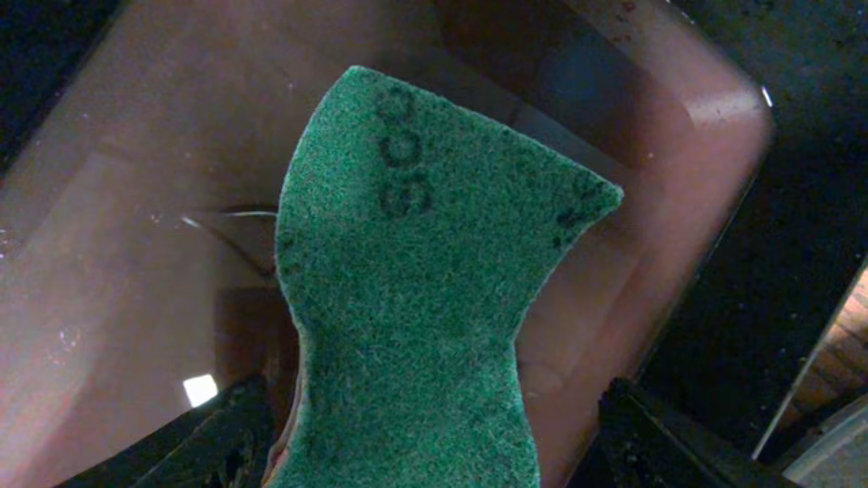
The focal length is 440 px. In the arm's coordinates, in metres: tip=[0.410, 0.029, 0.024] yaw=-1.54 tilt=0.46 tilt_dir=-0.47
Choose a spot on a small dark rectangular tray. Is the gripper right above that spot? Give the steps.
Small dark rectangular tray: at (122, 244)
Spot straight below the gripper: (407, 356)
Offset right in the image ~ -0.072 m
Offset up in the image ~ 0.032 m
Image right, in the arm's axes = (cos(yaw), sin(yaw)) = (cos(-1.54), sin(-1.54)) = (0.031, -1.000)
Image up, in the arm's axes = (-sin(yaw), cos(yaw)) = (1.000, 0.031)
Move = offset right * image right + offset up * image up = -0.072 * (0.031, -1.000) + 0.032 * (1.000, 0.031) = (0.030, 0.073) m
Target = tip + move = (0.410, 0.029) + (0.030, 0.073) = (0.440, 0.102) m
Length of the move = sqrt(0.030**2 + 0.073**2) = 0.079 m
Lined up (within 0.02 m)? 0.079 >= 0.02, so no
